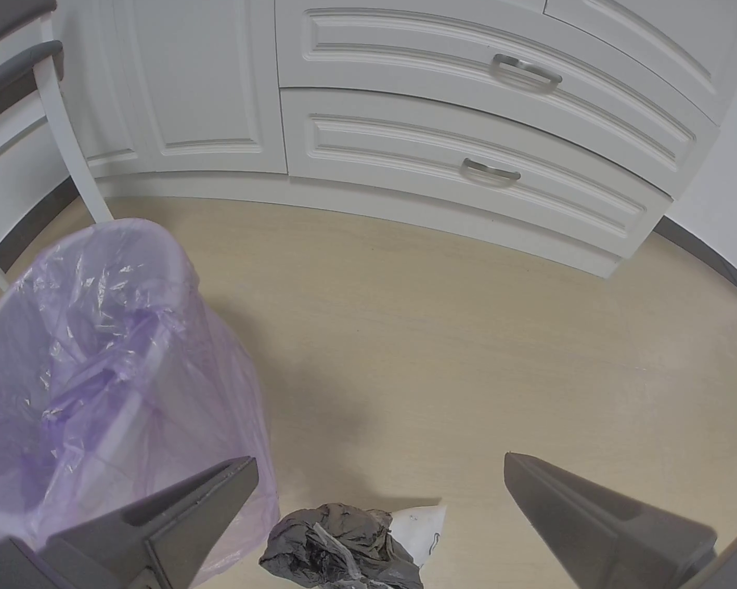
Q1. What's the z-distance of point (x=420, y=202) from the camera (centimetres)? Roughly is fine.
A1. Around 55cm.

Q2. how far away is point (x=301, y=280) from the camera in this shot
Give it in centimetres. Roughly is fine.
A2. It's roughly 47cm from the lens.

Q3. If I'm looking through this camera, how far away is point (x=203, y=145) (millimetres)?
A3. It's about 525mm away.

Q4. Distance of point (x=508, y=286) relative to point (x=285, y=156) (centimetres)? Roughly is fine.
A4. 52cm

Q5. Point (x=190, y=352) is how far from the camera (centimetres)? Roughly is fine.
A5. Estimated at 11cm.

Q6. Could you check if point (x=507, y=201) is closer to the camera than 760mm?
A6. yes

